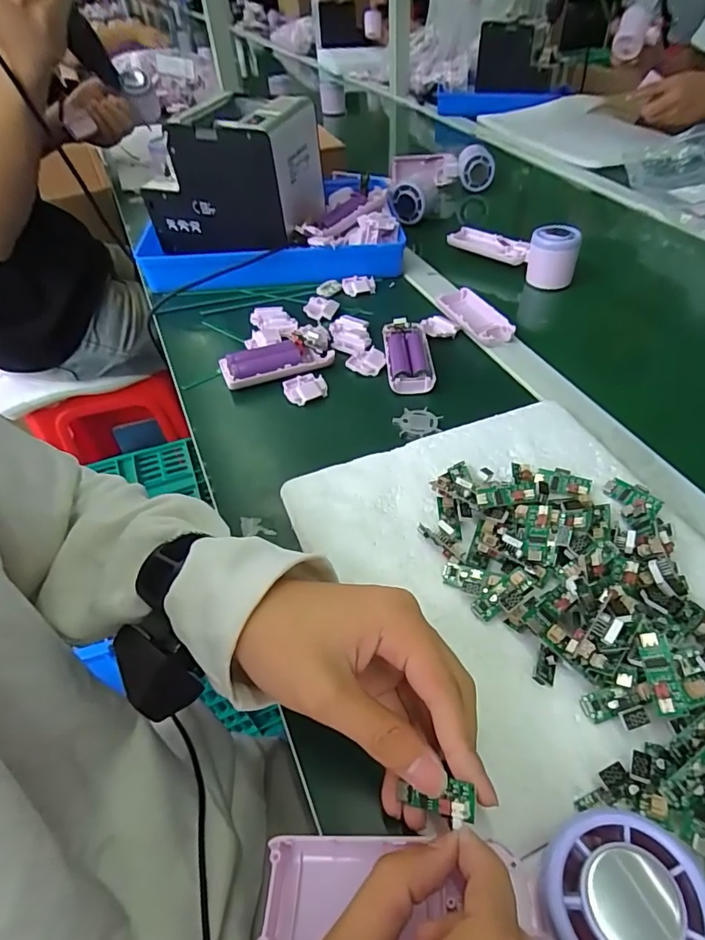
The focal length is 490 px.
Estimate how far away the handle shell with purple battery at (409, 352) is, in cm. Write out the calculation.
Opposite edges: (402, 318), (413, 396)
Physical size ≈ 7.8 cm
Apparent size = √((413 - 402)² + (396 - 318)²) = 79 px
Distance = focal length × physical size / apparent size = 490 × 7.8 / 79 = 48.4 cm
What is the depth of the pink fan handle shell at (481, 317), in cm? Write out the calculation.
Opposite edges: (445, 293), (508, 343)
Physical size ≈ 8.8 cm
Apparent size = √((508 - 445)² + (343 - 293)²) = 80 px
Distance = focal length × physical size / apparent size = 490 × 8.8 / 80 = 53.9 cm
